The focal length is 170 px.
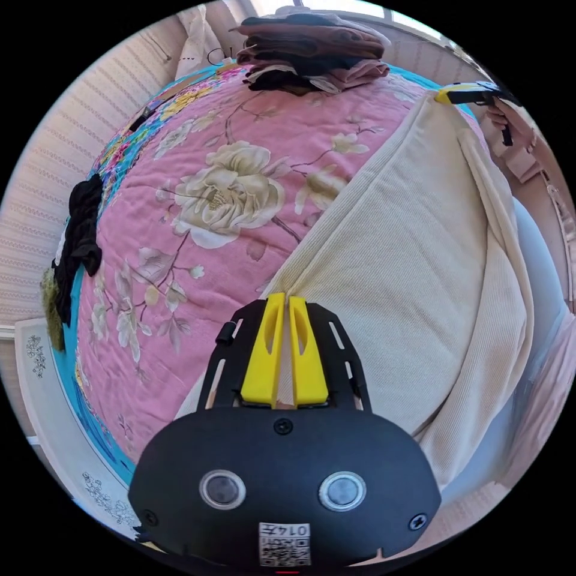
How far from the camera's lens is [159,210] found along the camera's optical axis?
198 millimetres

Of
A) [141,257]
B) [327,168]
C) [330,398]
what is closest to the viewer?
[330,398]

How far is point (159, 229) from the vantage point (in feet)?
0.645

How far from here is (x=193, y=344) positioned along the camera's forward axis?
0.178 metres

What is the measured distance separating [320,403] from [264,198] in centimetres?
19.8

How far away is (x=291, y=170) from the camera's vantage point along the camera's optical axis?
0.170m

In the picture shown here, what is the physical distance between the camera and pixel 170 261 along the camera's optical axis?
0.192 m

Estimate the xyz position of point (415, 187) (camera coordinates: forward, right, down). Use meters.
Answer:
(0.139, 0.143, -0.122)

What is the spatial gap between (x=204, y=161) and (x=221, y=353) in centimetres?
28.0

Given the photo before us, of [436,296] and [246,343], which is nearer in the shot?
[246,343]

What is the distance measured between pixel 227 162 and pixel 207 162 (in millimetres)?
40

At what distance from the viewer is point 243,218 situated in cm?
18.1

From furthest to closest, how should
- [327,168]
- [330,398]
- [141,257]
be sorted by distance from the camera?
[141,257]
[327,168]
[330,398]

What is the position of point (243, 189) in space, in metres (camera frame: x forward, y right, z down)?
(0.181, -0.058, -0.130)

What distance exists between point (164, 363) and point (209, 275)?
140mm

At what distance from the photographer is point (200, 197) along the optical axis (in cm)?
19.1

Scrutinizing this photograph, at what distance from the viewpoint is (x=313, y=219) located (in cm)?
16.5

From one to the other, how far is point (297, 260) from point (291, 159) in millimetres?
137

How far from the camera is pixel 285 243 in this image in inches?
6.71

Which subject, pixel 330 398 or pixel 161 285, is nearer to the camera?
pixel 330 398

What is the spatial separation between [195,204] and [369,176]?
0.219 meters

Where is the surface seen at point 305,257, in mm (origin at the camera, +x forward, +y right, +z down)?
(151, 13, -33)
